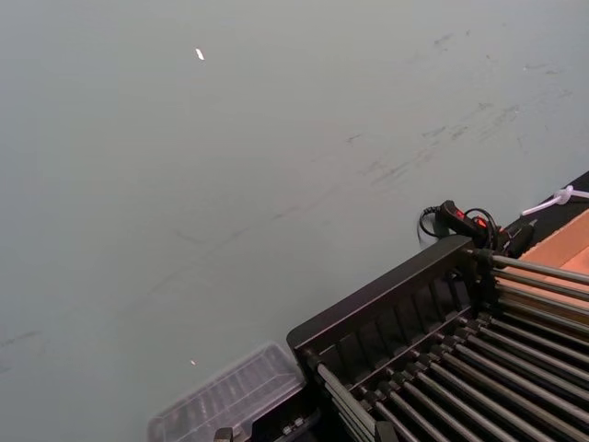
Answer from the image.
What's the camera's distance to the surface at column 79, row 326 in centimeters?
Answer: Roughly 38.6 centimetres.
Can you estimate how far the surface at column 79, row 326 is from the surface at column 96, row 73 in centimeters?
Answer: Roughly 25.9 centimetres.
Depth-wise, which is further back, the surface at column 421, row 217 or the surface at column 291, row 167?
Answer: The surface at column 421, row 217.
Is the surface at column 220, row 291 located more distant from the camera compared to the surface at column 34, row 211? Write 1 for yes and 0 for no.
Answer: 1
